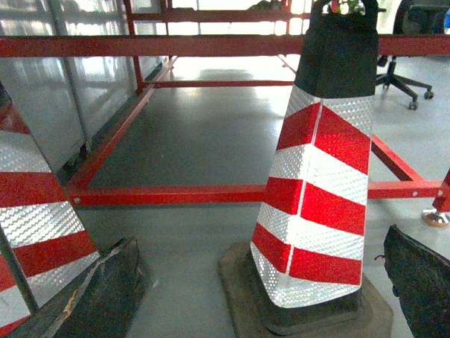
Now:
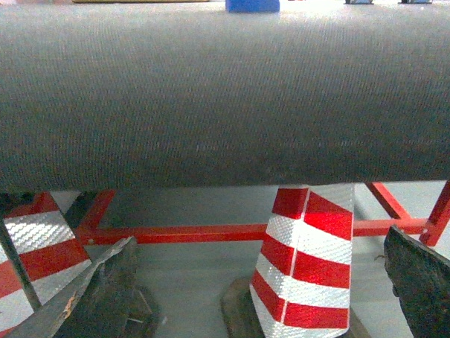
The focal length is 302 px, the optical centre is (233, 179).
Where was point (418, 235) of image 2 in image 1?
[432, 199]
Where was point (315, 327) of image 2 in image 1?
[325, 280]
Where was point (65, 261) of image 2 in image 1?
[36, 195]
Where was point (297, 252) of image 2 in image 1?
[307, 184]
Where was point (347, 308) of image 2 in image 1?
[361, 261]
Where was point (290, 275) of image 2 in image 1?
[297, 214]
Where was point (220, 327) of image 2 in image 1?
[217, 290]
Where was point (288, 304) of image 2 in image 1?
[295, 250]
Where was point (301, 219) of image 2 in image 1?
[312, 143]
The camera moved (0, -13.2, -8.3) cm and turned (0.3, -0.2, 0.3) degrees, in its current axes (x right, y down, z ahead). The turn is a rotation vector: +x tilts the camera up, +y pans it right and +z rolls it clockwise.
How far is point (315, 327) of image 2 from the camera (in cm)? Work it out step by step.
In image 1: (325, 280)
Lens distortion: small
Without the rotation = (325, 280) rotated by (-0.3, 0.2, -0.3) degrees = (327, 281)
Shift in y = 281 - 327 = -46 px
Pixels from centre = 281 - 179 = 102 px
Depth = (focal length * move down - pixels from centre * move ahead) / shift = (302 * (-13.2) - 102 * (-8.3)) / (-46) = (-3986.4 - (-846.6)) / (-46) = -3139.8 / (-46) = 68.3 cm
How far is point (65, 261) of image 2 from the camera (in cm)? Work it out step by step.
In image 1: (36, 195)
Lens distortion: small
Without the rotation = (36, 195) rotated by (-0.3, 0.2, -0.3) degrees = (38, 198)
Shift in y = 198 - 261 = -63 px
Pixels from centre = 198 - 179 = 19 px
Depth = (focal length * move down - pixels from centre * move ahead) / shift = (302 * (-13.2) - 19 * (-8.3)) / (-63) = (-3986.4 - (-157.7)) / (-63) = -3828.7 / (-63) = 60.8 cm
